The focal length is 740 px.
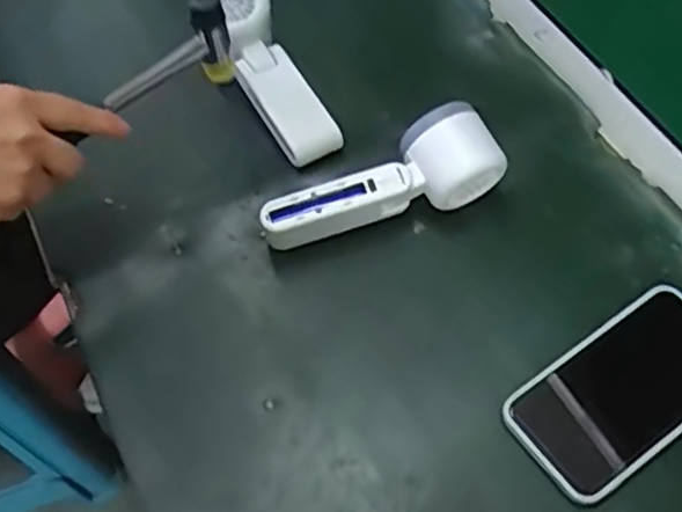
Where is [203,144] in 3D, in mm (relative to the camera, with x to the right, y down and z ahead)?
(-104, -84, 559)

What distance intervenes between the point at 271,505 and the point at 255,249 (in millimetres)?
175

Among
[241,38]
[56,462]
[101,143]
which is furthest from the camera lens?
[56,462]

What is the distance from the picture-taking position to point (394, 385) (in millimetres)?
462

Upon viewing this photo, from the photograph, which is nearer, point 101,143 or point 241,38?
point 101,143

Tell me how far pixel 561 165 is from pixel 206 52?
0.889 ft

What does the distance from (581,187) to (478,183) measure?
83 mm

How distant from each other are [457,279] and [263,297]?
132mm

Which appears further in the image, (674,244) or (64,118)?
(674,244)

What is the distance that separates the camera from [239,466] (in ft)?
1.471

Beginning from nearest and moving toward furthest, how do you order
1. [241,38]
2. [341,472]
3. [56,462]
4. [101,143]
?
[341,472] < [101,143] < [241,38] < [56,462]

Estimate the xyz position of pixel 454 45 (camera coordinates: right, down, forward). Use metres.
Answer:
(0.092, -0.171, 0.608)

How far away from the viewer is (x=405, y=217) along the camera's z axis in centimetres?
52.8

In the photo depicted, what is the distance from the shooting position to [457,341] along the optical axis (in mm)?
475

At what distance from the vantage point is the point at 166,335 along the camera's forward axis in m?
0.495

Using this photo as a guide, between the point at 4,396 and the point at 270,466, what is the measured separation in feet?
1.884

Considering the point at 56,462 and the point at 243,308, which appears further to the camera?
the point at 56,462

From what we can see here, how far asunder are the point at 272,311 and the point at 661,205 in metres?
0.282

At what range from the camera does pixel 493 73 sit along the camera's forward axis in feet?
1.967

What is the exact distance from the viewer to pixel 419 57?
606mm

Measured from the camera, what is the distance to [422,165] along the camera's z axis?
1.658 feet

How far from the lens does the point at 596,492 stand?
0.425 m

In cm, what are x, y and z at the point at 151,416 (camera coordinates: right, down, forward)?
(-12.1, 10.2, 47.1)
